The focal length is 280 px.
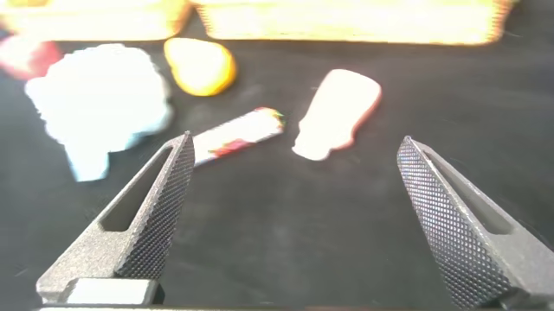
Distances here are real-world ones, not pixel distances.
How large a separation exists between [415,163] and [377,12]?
0.306 meters

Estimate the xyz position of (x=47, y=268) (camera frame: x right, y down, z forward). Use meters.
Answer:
(-0.262, 0.126, 0.320)

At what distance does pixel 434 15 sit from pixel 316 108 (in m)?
0.182

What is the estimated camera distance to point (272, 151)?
1.089 ft

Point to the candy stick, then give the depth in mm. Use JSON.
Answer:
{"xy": [238, 136], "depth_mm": 341}

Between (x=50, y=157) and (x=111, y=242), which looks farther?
(x=50, y=157)

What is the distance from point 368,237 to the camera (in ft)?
0.852

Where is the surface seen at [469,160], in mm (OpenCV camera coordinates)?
(191, 1, 273)

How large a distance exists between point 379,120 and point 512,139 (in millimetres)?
125

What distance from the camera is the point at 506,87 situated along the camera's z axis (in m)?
0.301

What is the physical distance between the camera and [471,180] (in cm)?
26.3

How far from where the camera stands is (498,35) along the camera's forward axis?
0.338 meters

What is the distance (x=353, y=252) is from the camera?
0.256m

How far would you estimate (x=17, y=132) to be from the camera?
46.0 centimetres

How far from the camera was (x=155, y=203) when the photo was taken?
84 millimetres

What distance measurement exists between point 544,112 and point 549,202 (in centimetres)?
9.9

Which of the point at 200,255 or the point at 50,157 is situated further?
the point at 50,157

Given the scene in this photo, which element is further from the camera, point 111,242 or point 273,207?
point 273,207

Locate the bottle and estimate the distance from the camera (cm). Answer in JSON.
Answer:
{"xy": [340, 112], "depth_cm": 31.1}
